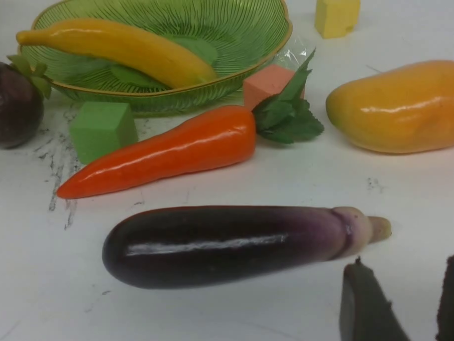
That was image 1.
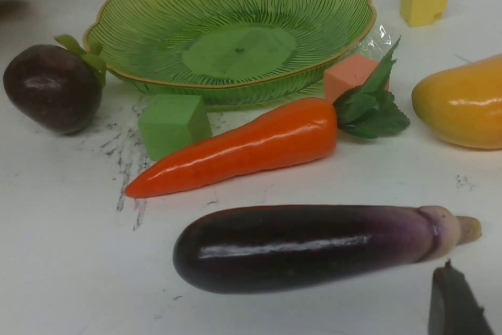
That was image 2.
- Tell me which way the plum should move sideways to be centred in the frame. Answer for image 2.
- Right.
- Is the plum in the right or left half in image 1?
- Left.
